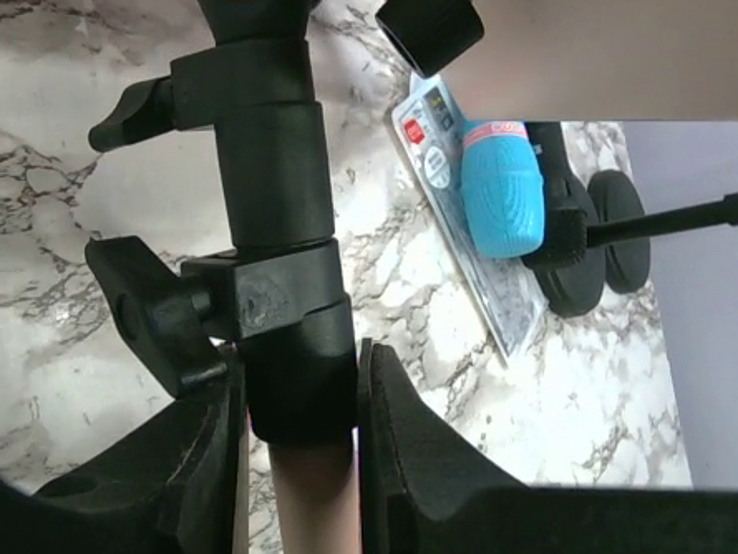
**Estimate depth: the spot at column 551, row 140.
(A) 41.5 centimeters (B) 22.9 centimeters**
A

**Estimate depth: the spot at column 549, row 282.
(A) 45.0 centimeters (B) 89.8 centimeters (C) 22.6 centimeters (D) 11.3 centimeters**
A

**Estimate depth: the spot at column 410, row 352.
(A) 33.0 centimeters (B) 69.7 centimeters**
A

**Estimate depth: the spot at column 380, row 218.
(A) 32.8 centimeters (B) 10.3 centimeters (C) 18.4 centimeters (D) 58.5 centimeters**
A

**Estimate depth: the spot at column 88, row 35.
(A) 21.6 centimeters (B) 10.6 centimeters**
A

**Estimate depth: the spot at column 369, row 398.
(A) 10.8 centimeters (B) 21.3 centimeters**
A

